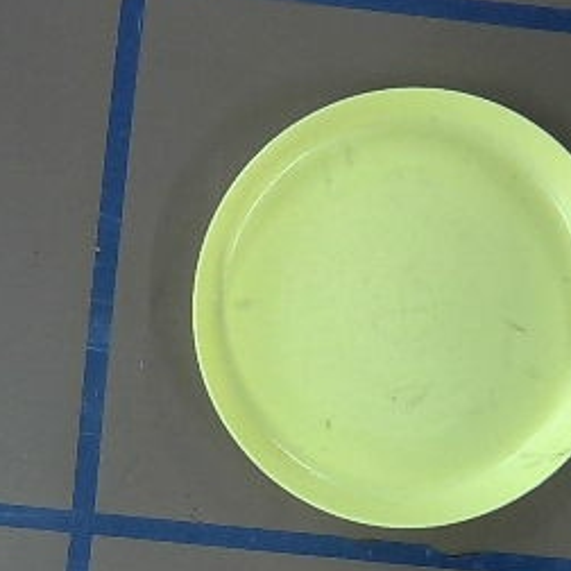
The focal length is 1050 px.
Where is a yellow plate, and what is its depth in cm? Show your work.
Location: (408, 304)
Endpoints: (411, 89), (411, 529)
Apparent size = 529 − 89 = 440 px
Real size ≈ 18.6 cm
Depth = focal length × real size / apparent size = 1050 × 18.6 / 440 = 44.4 cm
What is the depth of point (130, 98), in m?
0.448
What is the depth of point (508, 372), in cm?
45.9
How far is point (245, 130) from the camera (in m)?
0.451
